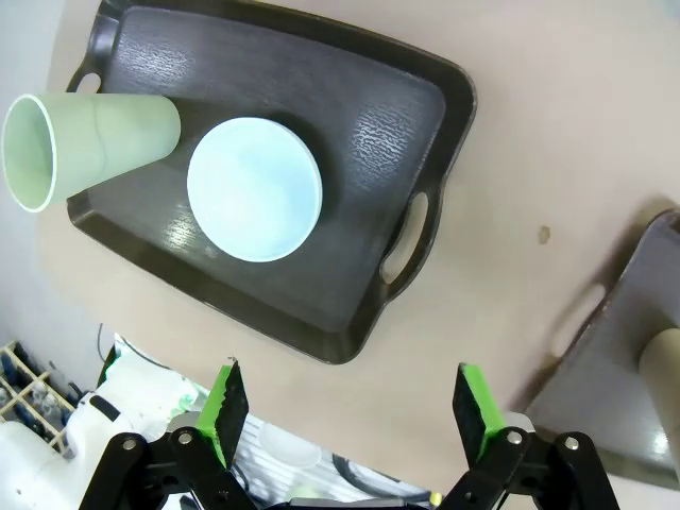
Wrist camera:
How far from the camera would you say the spot at (153, 55) is?
Options: 1.857 m | 1.047 m | 0.590 m | 0.333 m
Answer: 0.333 m
What's the distance between the spot at (443, 318) and the spot at (598, 236)?
Options: 0.094 m | 0.035 m | 0.057 m | 0.156 m
Answer: 0.156 m
Please tell me the depth of the spot at (598, 236) as seen from the camera.
Options: 0.136 m | 0.262 m
Answer: 0.262 m
I need to know if the spot at (55, 354) is closer than 4 m to the camera.
Options: No | Yes
Answer: Yes
Distance, the spot at (55, 354) to the spot at (513, 27)?
Options: 1.762 m | 2.636 m | 1.178 m | 3.943 m
Answer: 2.636 m
Taking 0.1 m as the threshold, is the spot at (443, 318) beyond it from the camera?
Options: Yes | No
Answer: Yes
From where this photo was taken, how far away is the spot at (328, 211)?
Options: 0.337 m | 0.736 m
Answer: 0.337 m
